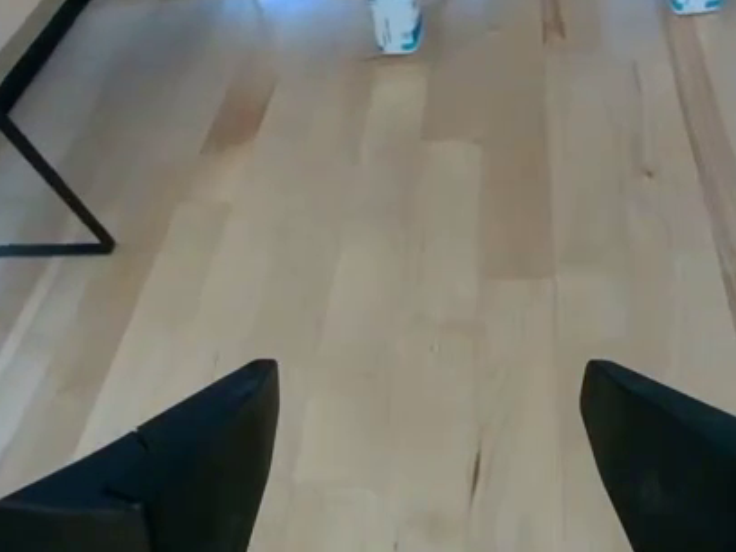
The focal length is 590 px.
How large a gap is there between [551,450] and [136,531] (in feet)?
0.890

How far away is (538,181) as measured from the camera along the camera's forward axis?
1.334 ft

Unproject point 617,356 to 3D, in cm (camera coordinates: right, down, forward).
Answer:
(13.8, 4.5, 32.0)

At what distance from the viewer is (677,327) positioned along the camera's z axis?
1.058 feet

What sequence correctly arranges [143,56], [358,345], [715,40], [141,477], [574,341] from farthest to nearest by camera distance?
[143,56]
[715,40]
[358,345]
[574,341]
[141,477]

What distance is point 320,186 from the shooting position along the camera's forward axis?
44.6cm

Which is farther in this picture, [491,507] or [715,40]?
[715,40]

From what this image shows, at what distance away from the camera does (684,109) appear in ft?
1.384

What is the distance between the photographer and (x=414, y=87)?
0.496 metres

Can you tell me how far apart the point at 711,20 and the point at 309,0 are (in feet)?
1.239

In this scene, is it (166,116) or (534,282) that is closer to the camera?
(534,282)

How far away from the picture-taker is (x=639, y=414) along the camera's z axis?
0.084m

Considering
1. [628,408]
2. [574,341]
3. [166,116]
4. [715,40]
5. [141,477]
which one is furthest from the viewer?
[166,116]

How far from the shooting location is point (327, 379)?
1.137 ft

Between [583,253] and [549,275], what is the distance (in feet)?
0.090

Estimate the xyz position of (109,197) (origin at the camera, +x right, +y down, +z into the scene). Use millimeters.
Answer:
(-215, -65, 489)

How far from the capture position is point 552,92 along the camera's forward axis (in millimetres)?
459

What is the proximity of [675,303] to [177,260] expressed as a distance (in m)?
0.332

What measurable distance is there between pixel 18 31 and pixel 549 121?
365 millimetres

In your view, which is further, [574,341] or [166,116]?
[166,116]

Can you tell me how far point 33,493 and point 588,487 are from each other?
0.275m

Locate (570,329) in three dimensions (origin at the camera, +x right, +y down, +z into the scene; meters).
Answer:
(0.117, 0.031, 0.335)

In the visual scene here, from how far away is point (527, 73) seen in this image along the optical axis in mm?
479
